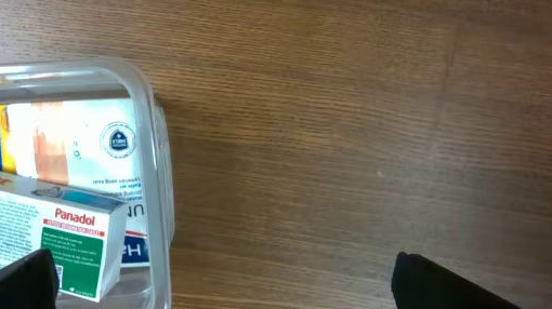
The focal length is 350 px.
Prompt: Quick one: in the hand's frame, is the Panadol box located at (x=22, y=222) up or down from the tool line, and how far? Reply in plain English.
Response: The gripper should go 45 millimetres down.

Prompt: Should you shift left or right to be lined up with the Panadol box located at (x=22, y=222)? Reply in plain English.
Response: left

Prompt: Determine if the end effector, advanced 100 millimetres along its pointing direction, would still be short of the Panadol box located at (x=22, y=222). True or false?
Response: false

